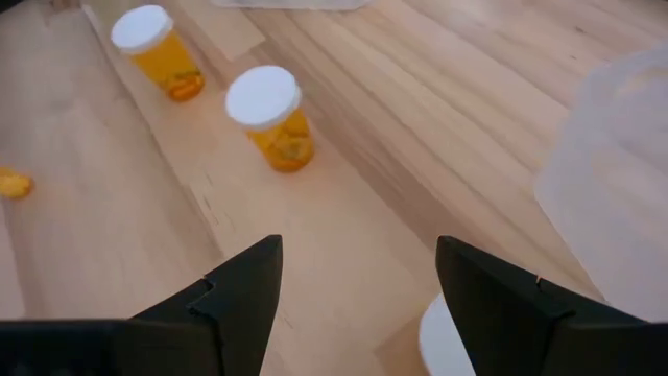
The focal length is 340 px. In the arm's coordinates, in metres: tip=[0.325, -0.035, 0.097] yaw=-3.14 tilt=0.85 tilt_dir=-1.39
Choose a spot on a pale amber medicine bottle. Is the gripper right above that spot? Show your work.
Pale amber medicine bottle: at (263, 98)
Going straight down, the gripper lands at: (385, 302)
Offset right in the image: about -0.061 m
Offset up in the image: about 0.107 m
Image right, in the arm's axes = (cos(yaw), sin(yaw)) = (cos(-3.14), sin(-3.14)) = (-1.000, -0.002)
Image up, in the arm's axes = (-sin(yaw), cos(yaw)) = (0.002, -1.000)
Move = offset right * image right + offset up * image up = -0.061 * (-1.000, -0.002) + 0.107 * (0.002, -1.000) = (0.061, -0.107) m
Goal = tip + move = (0.325, -0.035) + (0.061, -0.107) = (0.386, -0.142) m
Distance to move = sqrt(0.061^2 + (-0.107)^2) = 0.123 m
Lined up (within 0.02 m)? 0.123 >= 0.02, so no
